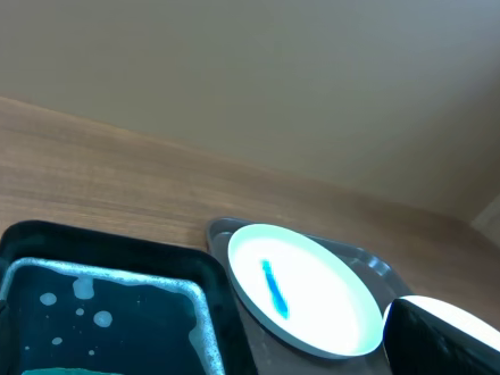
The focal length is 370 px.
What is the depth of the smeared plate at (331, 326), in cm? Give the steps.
Real size ~ 18.2 cm
Opposite edges: (231, 239), (375, 348)
Size in pixels = sqrt((375 - 231)**2 + (348 - 239)**2) = 181 px
Distance from the camera = focal length * real size / size in pixels = 370 * 18.2 / 181 = 37.2 cm
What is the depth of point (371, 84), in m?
0.66
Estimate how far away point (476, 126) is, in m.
0.77
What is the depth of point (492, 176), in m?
0.87
